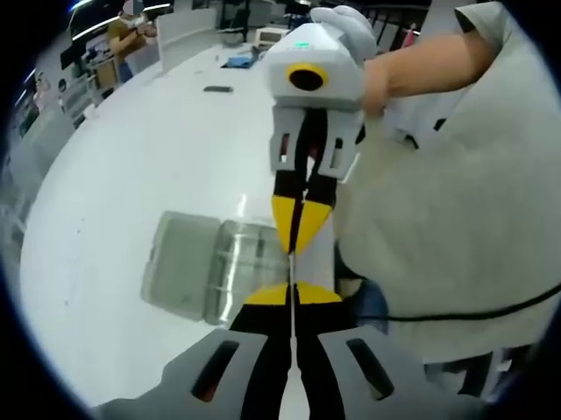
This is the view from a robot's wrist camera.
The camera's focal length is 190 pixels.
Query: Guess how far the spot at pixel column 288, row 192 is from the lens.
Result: It's roughly 15.6 centimetres from the lens.
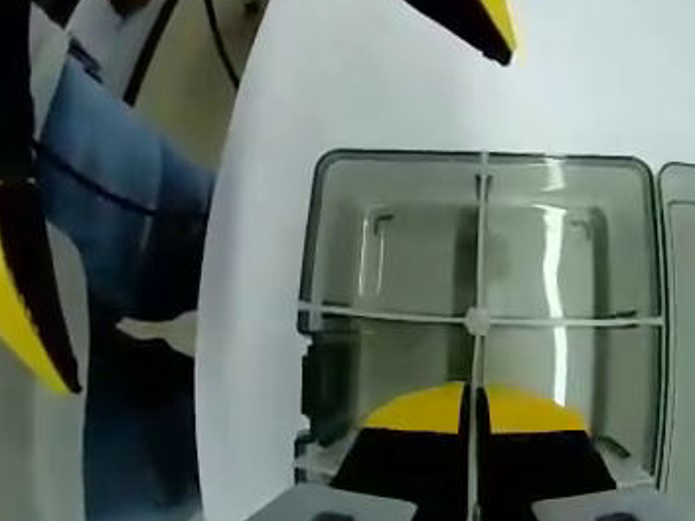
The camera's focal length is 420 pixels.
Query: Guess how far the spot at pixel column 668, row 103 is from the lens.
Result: It's roughly 14.9 centimetres from the lens.
